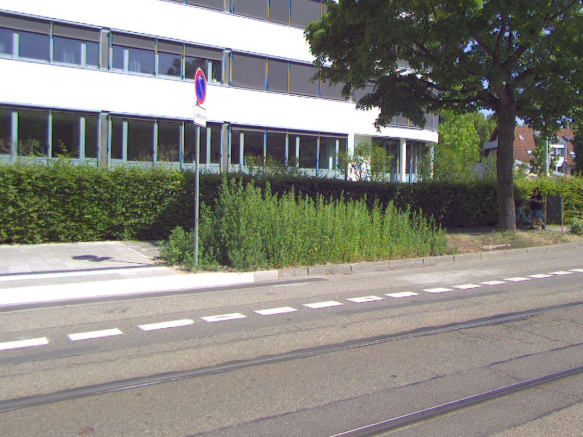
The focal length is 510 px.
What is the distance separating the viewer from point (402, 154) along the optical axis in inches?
1116

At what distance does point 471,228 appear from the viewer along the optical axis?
16.8 meters

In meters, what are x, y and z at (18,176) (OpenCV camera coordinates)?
(-6.07, -0.90, 11.34)

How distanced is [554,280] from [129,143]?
2143cm

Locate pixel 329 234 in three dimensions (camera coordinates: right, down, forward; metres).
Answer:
(0.78, 0.31, 10.36)

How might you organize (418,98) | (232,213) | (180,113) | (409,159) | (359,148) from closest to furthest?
(232,213)
(418,98)
(180,113)
(359,148)
(409,159)

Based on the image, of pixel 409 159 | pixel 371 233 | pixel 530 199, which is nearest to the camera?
pixel 371 233

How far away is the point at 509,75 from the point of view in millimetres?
14466

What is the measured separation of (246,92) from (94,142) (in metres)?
6.92

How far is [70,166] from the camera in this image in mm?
11839

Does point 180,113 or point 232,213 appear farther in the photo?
point 180,113

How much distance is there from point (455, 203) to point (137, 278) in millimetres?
13684

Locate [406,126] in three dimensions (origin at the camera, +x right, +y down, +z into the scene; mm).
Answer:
(6347, -4913, 28059)

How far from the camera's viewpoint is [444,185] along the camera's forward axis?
17993 millimetres

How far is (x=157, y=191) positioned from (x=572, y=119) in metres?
15.2

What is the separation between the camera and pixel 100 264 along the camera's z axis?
8465 millimetres

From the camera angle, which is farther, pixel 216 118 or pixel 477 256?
pixel 216 118

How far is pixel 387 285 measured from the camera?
7.68 m

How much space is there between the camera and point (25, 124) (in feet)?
80.7

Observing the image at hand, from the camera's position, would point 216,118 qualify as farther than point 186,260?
Yes

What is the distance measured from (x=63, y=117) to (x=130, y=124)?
3.06 meters

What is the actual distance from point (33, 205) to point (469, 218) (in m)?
15.0

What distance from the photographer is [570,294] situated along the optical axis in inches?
289
